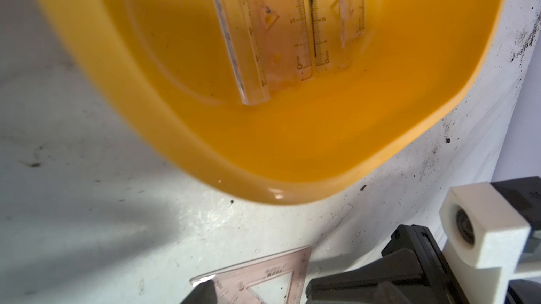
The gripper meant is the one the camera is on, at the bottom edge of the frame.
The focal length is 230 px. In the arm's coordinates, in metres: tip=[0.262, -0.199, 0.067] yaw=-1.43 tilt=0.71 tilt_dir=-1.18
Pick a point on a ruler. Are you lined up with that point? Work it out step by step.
Ruler: at (235, 280)
Where the gripper would land if lowered vertically: (240, 235)
Error right in the image ≈ -0.005 m
Error up in the image ≈ -0.027 m
Image right, in the arm's axes = (cos(yaw), sin(yaw)) = (cos(-1.43), sin(-1.43)) = (0.140, -0.990)
Image up, in the arm's axes = (-sin(yaw), cos(yaw)) = (0.990, 0.140)
Move = error right · image right + error up · image up = -0.005 · (0.140, -0.990) + (-0.027) · (0.990, 0.140) = (-0.027, 0.001) m
Goal = tip + move = (0.262, -0.199) + (-0.027, 0.001) = (0.235, -0.198) m
Distance to move = √((-0.027)² + 0.001²) = 0.027 m
Lined up (within 0.02 m)? 0.027 ≥ 0.02, so no
